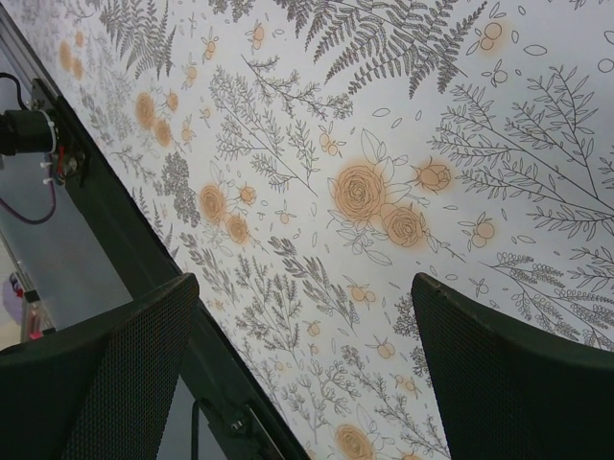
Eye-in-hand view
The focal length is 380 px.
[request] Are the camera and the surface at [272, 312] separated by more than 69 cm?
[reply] no
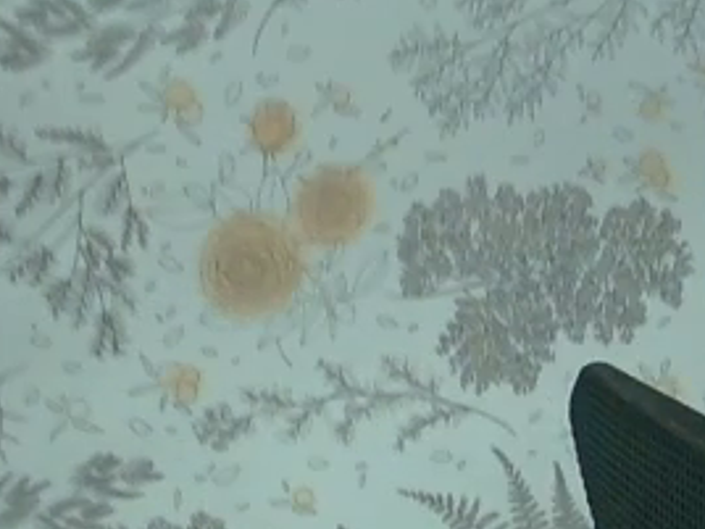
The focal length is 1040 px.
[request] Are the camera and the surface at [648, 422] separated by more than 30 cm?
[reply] no
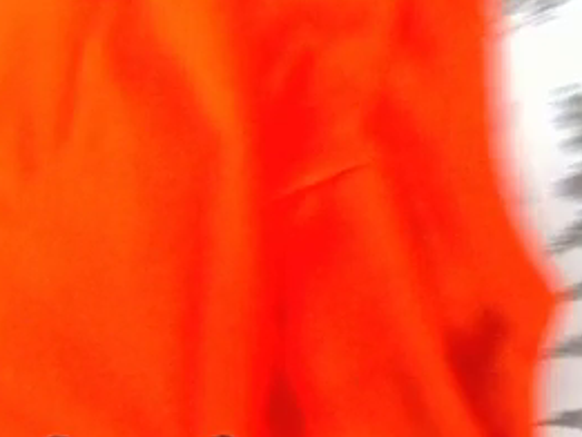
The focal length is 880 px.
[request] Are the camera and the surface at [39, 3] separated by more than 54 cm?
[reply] no
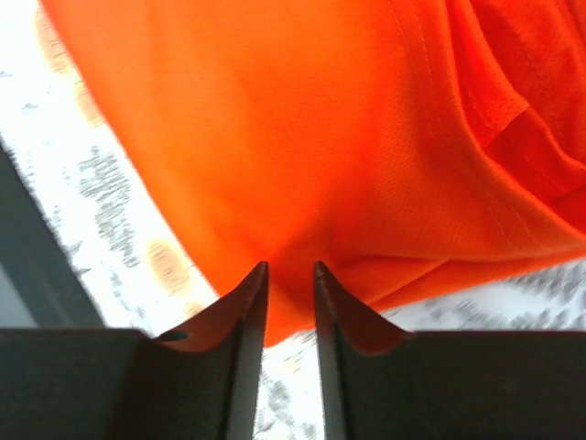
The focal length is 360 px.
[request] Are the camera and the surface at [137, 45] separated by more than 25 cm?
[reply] no
